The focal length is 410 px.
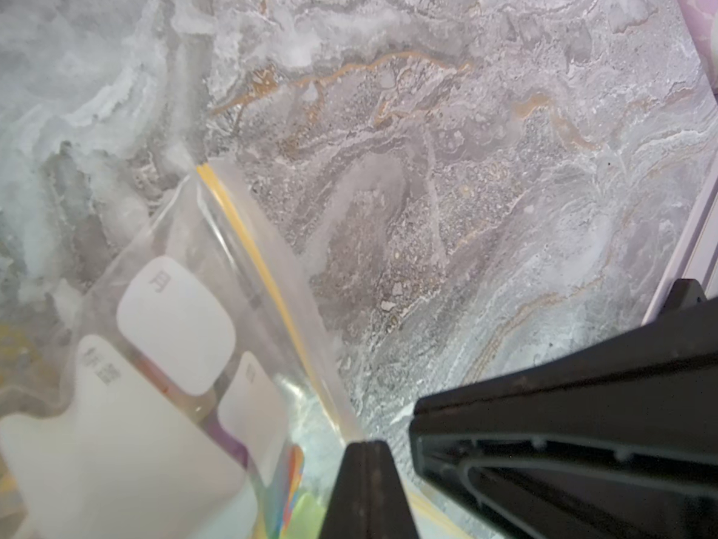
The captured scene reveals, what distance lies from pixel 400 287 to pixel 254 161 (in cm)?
7.0

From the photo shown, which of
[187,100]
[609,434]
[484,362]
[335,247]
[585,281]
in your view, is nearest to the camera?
[609,434]

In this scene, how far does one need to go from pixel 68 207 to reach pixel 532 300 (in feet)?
0.61

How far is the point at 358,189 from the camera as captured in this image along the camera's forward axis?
15.0 centimetres

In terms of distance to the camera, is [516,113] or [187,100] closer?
[187,100]

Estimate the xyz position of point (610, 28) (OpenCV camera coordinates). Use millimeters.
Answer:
(154, -138, 234)

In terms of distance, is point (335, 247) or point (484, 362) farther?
point (484, 362)

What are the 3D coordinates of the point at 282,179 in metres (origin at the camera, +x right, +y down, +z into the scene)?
(-0.025, -0.029, 0.136)

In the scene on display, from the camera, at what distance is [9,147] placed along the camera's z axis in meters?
0.10

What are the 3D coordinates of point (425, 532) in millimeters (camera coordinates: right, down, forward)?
(25, 89, 157)

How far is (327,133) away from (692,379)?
4.66 inches

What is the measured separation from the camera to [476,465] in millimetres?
91

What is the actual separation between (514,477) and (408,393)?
6.7 centimetres

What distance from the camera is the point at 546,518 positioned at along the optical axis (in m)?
0.09

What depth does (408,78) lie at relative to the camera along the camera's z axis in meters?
0.16

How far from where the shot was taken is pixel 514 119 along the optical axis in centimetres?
19.2

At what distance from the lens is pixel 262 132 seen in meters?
0.13

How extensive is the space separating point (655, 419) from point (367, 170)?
0.11m

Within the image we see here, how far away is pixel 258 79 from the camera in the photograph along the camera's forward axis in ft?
0.43

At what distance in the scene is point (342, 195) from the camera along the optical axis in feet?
0.48

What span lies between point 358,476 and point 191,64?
0.12 meters

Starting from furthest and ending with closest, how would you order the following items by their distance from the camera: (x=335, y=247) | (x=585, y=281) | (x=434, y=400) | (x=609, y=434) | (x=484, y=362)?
(x=585, y=281) > (x=484, y=362) > (x=335, y=247) > (x=434, y=400) > (x=609, y=434)

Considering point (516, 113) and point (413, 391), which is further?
point (516, 113)
